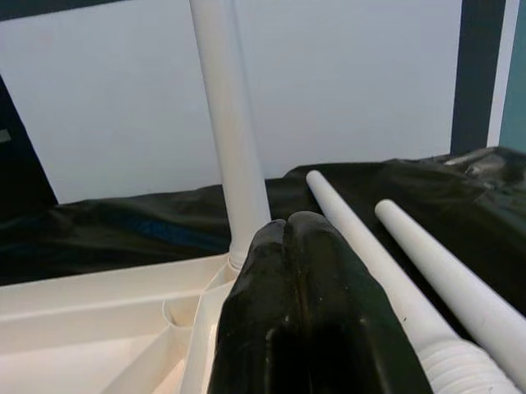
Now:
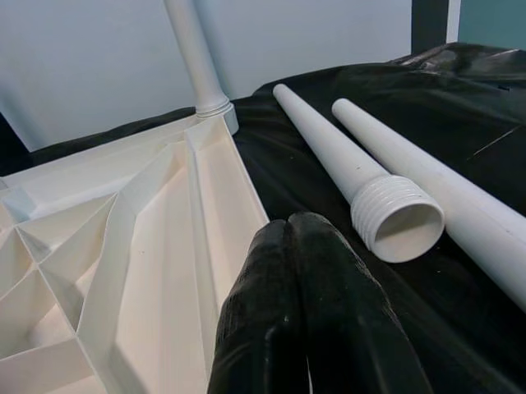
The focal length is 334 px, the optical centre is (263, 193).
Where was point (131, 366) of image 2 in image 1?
out of view
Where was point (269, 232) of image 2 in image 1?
on the gripper
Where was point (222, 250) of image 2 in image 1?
out of view
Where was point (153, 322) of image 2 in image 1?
out of view
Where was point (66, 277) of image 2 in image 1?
out of view
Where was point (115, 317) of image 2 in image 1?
out of view
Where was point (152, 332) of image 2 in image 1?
out of view
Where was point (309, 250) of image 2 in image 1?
on the gripper
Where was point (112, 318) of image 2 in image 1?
out of view
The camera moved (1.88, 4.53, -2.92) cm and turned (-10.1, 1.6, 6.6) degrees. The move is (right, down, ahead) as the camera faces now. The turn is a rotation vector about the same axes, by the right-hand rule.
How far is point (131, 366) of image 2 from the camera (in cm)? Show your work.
Match in image 1: out of view, so can't triangulate
Depth by eye ≈ 15.6 cm
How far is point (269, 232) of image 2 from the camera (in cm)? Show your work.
Match in image 1: it moves with the camera, so can't triangulate
Depth by eye ≈ 8.1 cm
